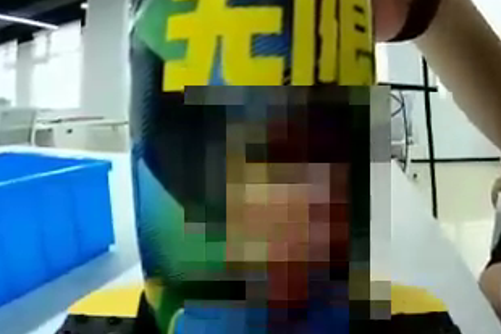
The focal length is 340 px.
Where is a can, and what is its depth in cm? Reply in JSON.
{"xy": [251, 8], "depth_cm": 5.9}
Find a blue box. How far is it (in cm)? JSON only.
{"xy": [7, 231], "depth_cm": 15.5}
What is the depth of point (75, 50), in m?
4.95
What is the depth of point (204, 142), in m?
0.06
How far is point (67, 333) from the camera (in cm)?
6.7
